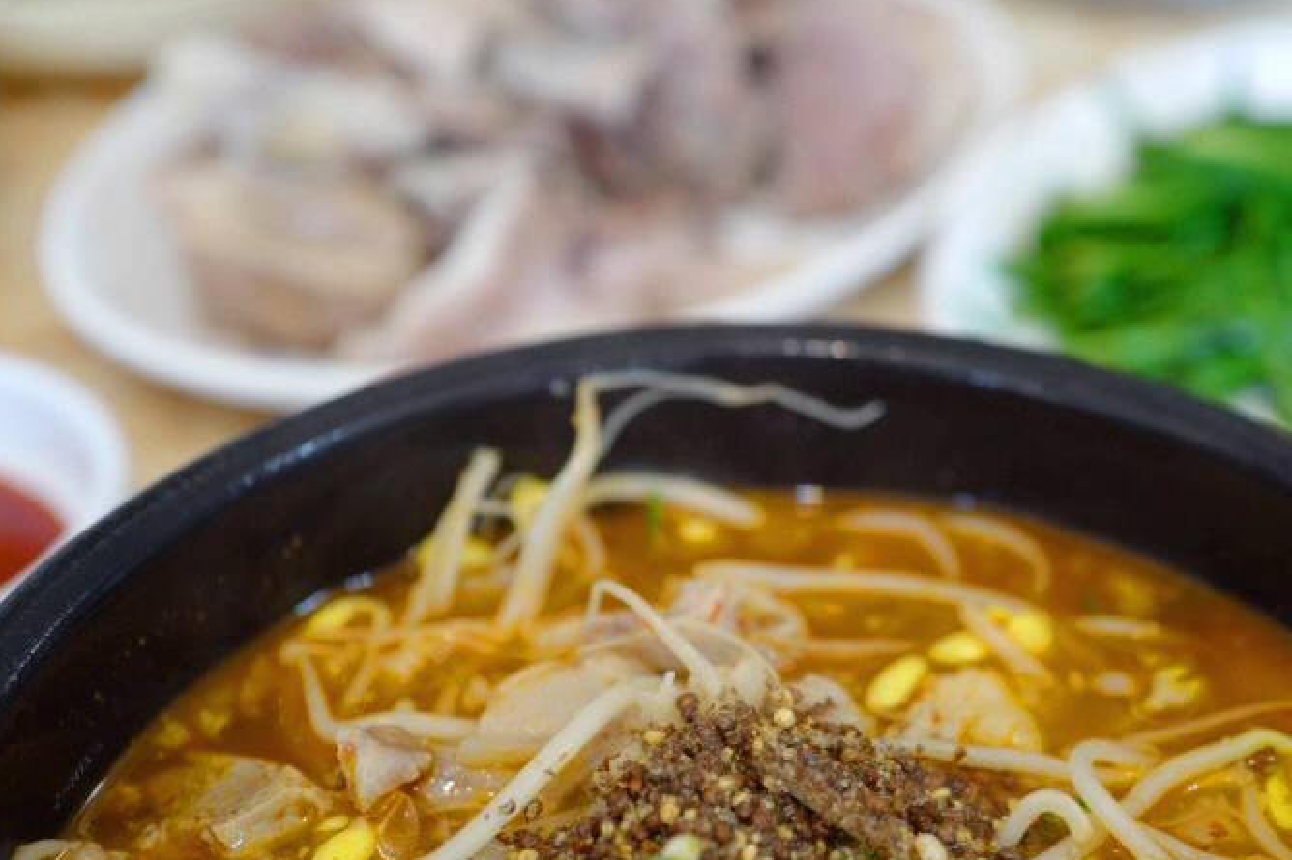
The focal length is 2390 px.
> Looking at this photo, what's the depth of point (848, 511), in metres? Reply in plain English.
Along the camera's viewing axis, point (848, 511) is 0.376m out.
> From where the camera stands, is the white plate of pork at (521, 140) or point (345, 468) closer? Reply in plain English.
When the white plate of pork at (521, 140) and point (345, 468) are compared by distance to the camera, the closer is point (345, 468).
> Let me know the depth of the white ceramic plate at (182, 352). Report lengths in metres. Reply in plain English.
The white ceramic plate at (182, 352) is at a depth of 0.440m.
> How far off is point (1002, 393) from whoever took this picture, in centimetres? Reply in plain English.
From where the picture was taken, point (1002, 393) is about 35.6cm away.
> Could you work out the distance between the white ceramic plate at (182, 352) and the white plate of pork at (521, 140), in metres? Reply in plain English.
Going straight from the white ceramic plate at (182, 352) to the white plate of pork at (521, 140) covers 0.091m.
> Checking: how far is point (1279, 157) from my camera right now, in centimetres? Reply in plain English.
Measured from the camera, point (1279, 157) is 49.4cm away.
